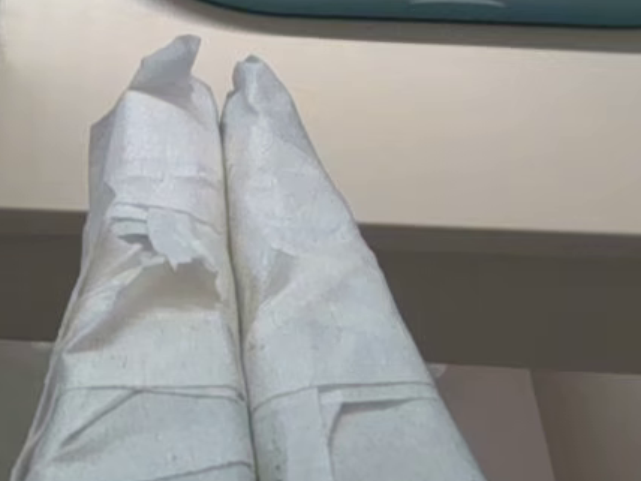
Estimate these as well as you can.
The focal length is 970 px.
Of the two, point (572,30) and point (478,250), the one nearest the camera is point (478,250).
Seen from the camera, point (474,20) lies at a depth of 0.478 m.
Point (496,333) lies at roughly 0.455 m from the camera.
The distance from the camera to point (638,277) is 0.425 m.
The estimated distance from point (478,250) to point (417,92) is 0.082 m.
Seen from the camera, point (351,119) lies at a depth of 0.427 m.
Looking through the camera, point (417,92) is about 0.444 m away.
